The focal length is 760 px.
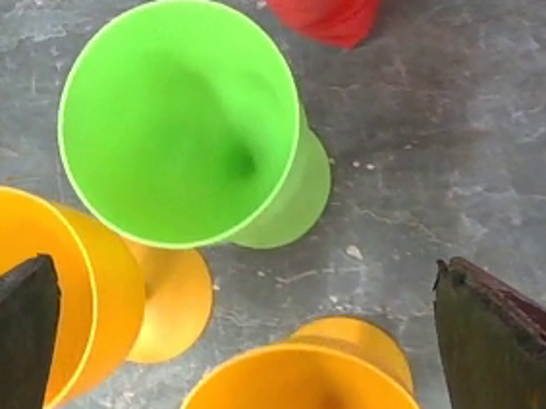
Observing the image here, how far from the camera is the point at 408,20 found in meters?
0.404

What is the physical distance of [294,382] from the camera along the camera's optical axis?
0.314 meters

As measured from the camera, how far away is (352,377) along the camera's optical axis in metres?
0.310

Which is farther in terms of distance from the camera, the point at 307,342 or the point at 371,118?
the point at 371,118

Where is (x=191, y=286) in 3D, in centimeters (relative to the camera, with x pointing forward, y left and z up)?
(40.8, 4.4, -4.4)

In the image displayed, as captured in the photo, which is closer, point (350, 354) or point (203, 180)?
point (350, 354)

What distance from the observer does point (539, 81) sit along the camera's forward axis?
39.0cm

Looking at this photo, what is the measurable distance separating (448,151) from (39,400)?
11.75 inches

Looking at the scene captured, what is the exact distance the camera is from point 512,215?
15.25 inches

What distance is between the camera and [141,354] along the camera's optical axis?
0.409 metres

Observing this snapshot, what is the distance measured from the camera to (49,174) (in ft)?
1.410

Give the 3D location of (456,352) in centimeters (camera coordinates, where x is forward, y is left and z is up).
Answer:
(13.6, -3.3, -2.6)

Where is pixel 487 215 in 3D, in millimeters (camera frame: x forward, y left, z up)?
(389, -110, -5)

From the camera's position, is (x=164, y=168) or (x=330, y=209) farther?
(x=330, y=209)

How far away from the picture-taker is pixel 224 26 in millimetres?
260

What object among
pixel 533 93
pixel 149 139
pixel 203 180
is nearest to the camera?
pixel 149 139

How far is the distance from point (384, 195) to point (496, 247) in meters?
0.062

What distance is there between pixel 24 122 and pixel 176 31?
20.1cm

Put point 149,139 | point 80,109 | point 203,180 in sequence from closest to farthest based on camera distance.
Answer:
point 80,109 → point 149,139 → point 203,180

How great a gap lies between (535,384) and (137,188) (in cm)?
20.5

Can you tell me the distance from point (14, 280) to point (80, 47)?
0.330 meters

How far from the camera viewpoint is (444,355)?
14.5 centimetres

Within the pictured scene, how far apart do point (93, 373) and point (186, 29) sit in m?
0.125
